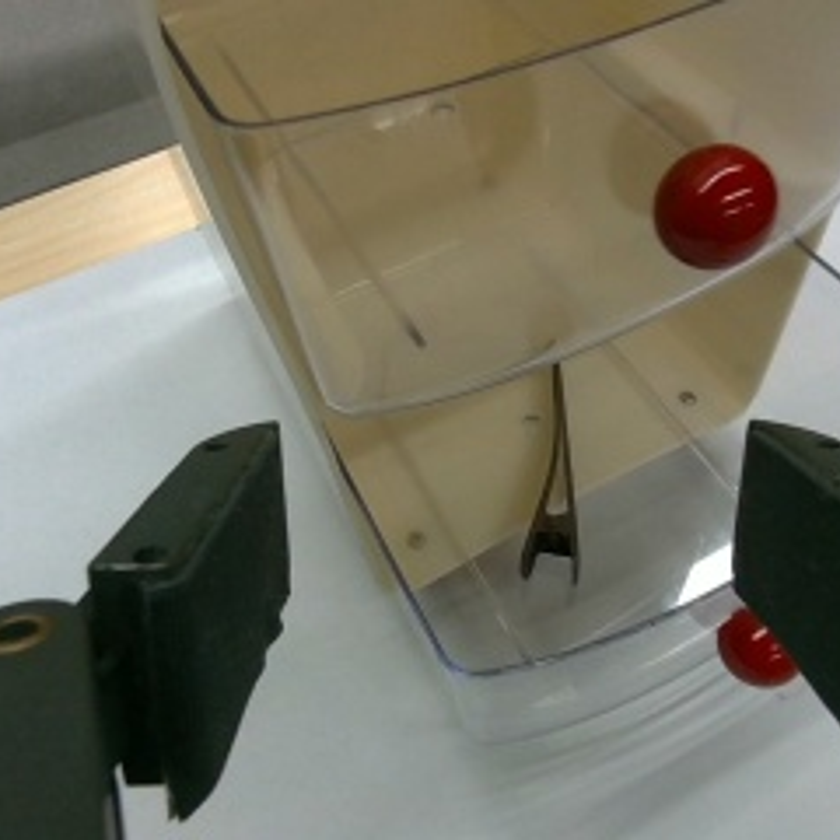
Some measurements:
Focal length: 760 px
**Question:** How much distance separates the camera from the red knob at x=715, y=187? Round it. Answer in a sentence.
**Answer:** The depth is 0.11 m.

